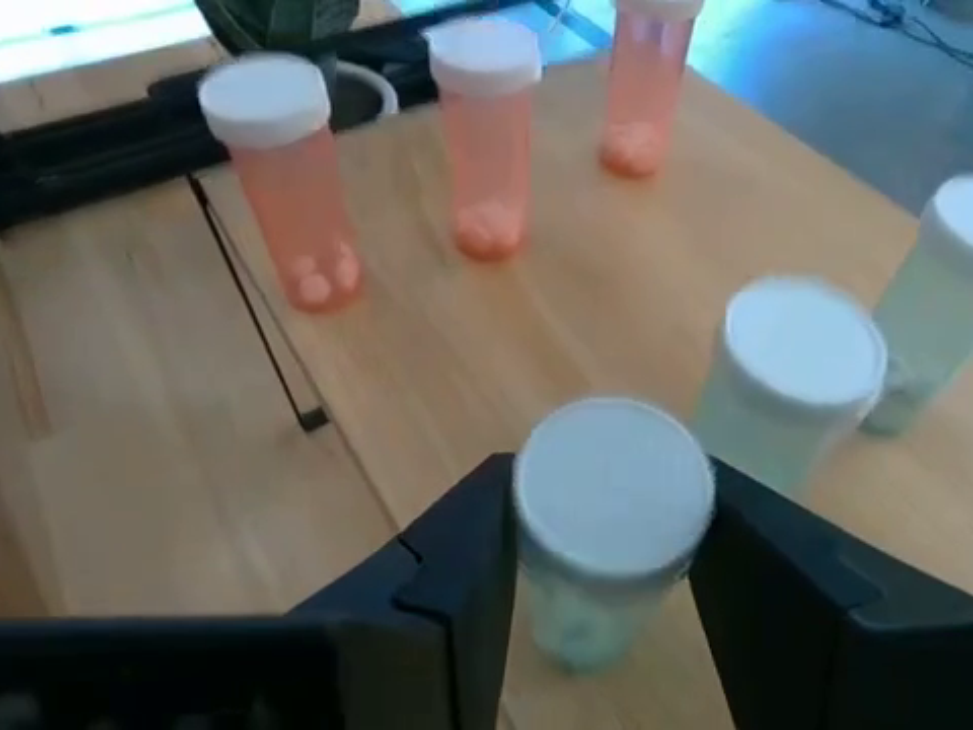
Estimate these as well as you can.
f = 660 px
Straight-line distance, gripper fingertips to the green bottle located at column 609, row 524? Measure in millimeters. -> 24mm.
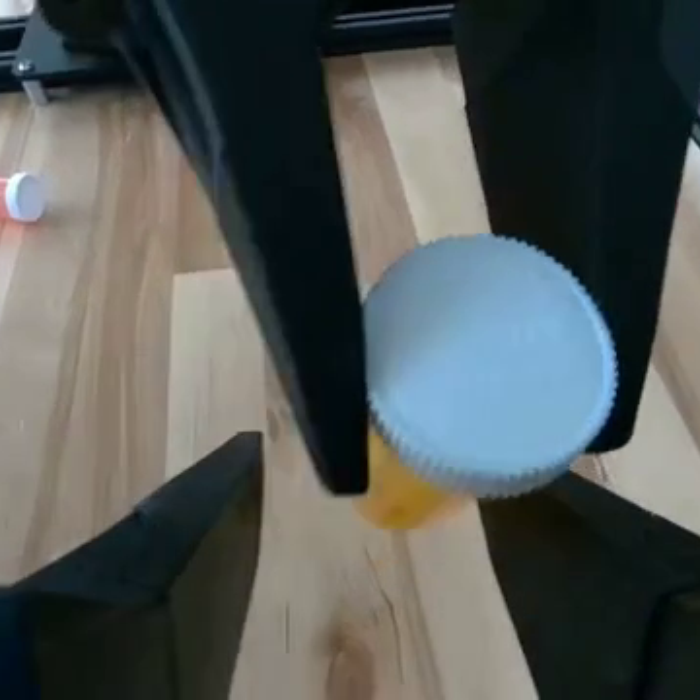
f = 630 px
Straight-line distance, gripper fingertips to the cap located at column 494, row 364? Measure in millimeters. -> 47mm.
